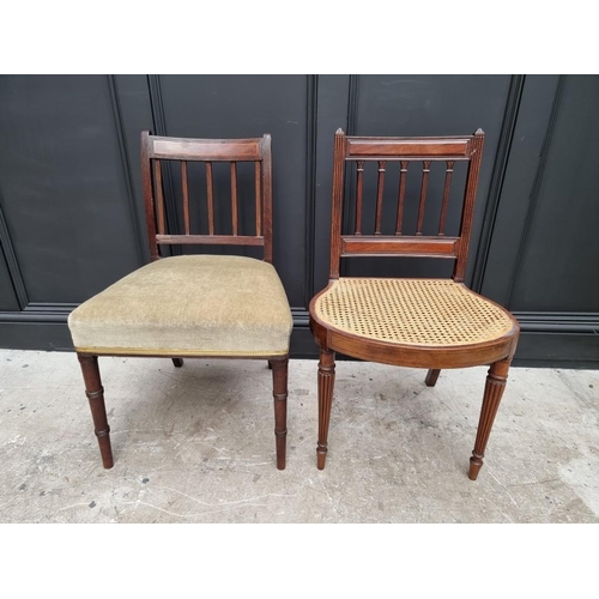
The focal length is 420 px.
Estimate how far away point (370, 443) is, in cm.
114.6
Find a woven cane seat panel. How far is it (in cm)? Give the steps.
Position in the image: (411, 312)
Opposite edges: (315, 302), (512, 324)
Span in the image = √((512 - 315)² + (324 - 302)²) = 198 px
True span ≈ 46.1 cm
Distance from the camera = focal length × true span / span in the image = 420 × 46.1 / 198 = 97.8 cm
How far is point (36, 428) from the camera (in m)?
1.186
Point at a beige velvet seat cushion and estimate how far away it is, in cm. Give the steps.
Position in the image: (188, 310)
Opposite edges: (68, 320), (286, 303)
Span in the image = √((286 - 68)² + (320 - 303)²) = 219 px
True span ≈ 48.1 cm
Distance from the camera = focal length × true span / span in the image = 420 × 48.1 / 219 = 92.2 cm
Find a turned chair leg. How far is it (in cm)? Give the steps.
Position in the image: (488, 412)
Opposite edges: (471, 479), (502, 359)
Span in the image = √((502 - 471)² + (479 - 359)²) = 124 px
True span ≈ 28.3 cm
Distance from the camera = focal length × true span / span in the image = 420 × 28.3 / 124 = 95.9 cm
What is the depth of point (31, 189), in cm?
144.9
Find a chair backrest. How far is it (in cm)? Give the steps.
Position in the image: (404, 159)
Opposite edges: (331, 223), (479, 169)
Span in the image = √((479 - 331)² + (223 - 169)²) = 158 px
True span ≈ 41.6 cm
Distance from the camera = focal length × true span / span in the image = 420 × 41.6 / 158 = 110.6 cm
